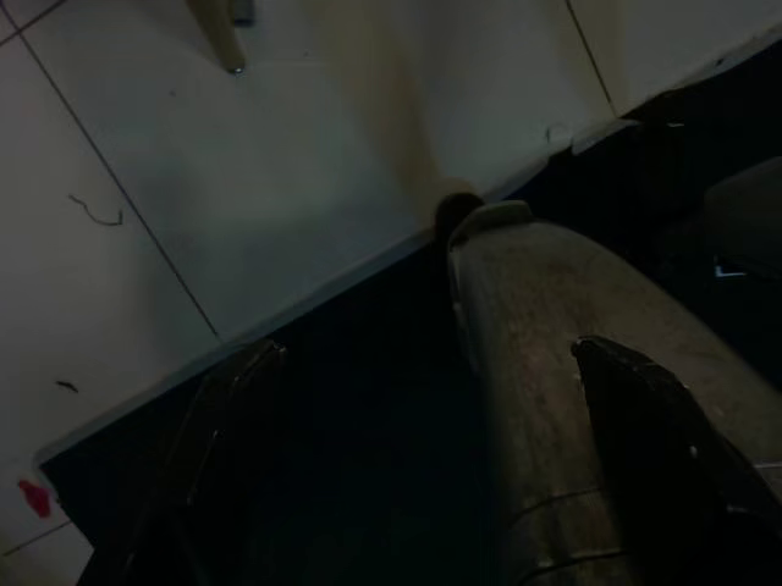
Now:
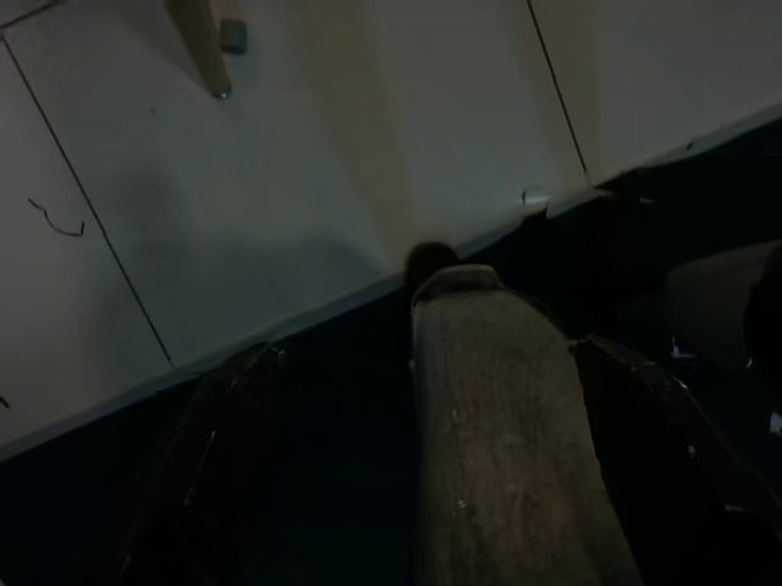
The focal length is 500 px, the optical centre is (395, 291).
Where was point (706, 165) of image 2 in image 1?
[739, 79]
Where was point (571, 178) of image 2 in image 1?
[595, 111]
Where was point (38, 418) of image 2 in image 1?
[104, 401]
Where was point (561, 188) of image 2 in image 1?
[585, 123]
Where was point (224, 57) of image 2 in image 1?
[235, 32]
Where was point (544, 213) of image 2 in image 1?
[570, 150]
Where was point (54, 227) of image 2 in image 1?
[95, 220]
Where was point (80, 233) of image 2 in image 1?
[118, 223]
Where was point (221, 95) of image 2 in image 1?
[236, 70]
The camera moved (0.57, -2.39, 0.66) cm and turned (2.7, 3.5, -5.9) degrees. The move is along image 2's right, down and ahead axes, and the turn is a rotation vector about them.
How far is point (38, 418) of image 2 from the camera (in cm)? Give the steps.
Same point in image 1: (104, 401)
Lens distortion: small
Without the rotation = (104, 401) rotated by (-2.7, -3.5, 5.9) degrees = (47, 397)
Parallax in y = 397 - 418 = -21 px
Pixels from centre = 397 - 291 = 106 px
Depth = (focal length × move down - pixels from centre × move ahead) / parallax = (500 × (-2.39) - 106 × 0.66) / (-21) = (-1195 - 69.96) / (-21) = -1264.96 / (-21) = 60.2 cm
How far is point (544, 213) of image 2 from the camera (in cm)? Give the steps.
Same point in image 1: (570, 150)
Lens distortion: small
Without the rotation = (570, 150) rotated by (-2.7, -3.5, 5.9) degrees = (547, 194)
Parallax in y = 194 - 213 = -19 px
Pixels from centre = 194 - 291 = -97 px
Depth = (focal length × move down - pixels from centre × move ahead) / parallax = (500 × (-2.39) - (-97) × 0.66) / (-19) = (-1195 - (-64.02)) / (-19) = -1130.98 / (-19) = 59.5 cm
